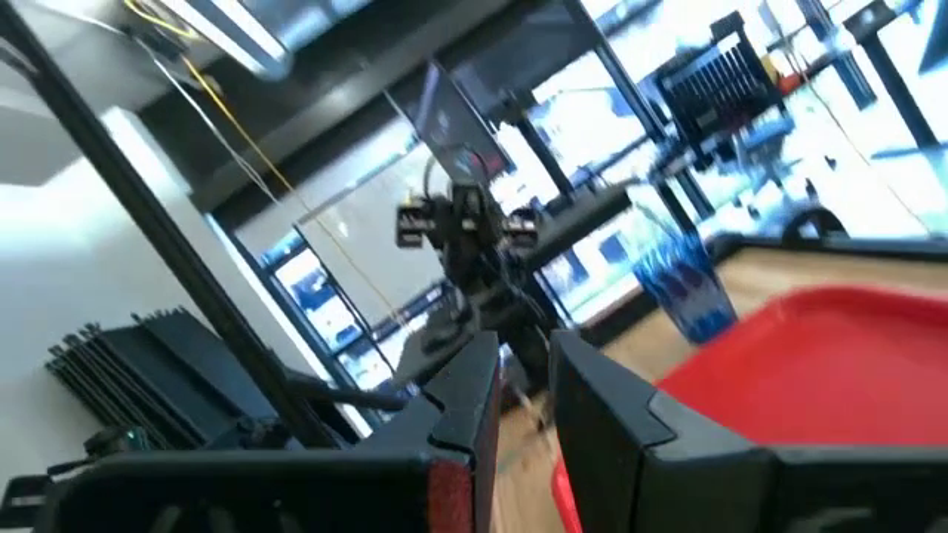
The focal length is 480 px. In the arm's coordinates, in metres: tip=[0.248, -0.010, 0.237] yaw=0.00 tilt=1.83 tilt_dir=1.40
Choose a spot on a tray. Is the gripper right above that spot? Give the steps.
Tray: at (824, 372)
Spot straight below the gripper: below the image
Error right in the image ~ 0.191 m
Error up in the image ~ 0.302 m
Image right, in the arm's axes = (cos(yaw), sin(yaw)) = (cos(0.00), sin(0.00)) = (1.000, 0.000)
Image up, in the arm's axes = (-sin(yaw), cos(yaw)) = (0.000, 1.000)
Move = error right * image right + error up * image up = 0.191 * (1.000, 0.000) + 0.302 * (0.000, 1.000) = (0.191, 0.302) m
New position = tip + move = (0.248, -0.010) + (0.191, 0.302) = (0.439, 0.292) m
Distance to move = sqrt(0.191**2 + 0.302**2) = 0.357 m
Lined up (within 0.02 m)? 0.357 >= 0.02, so no
